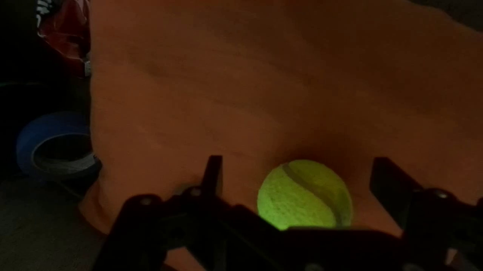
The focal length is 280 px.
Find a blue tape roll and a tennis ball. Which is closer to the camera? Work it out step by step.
Blue tape roll: at (57, 146), depth ≈ 36.6 cm
Tennis ball: at (302, 196), depth ≈ 16.4 cm
Depths: 16.4 < 36.6
Closer to the camera: tennis ball
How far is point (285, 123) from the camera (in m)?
0.190
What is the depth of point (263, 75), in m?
0.185
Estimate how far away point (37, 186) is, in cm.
38.4
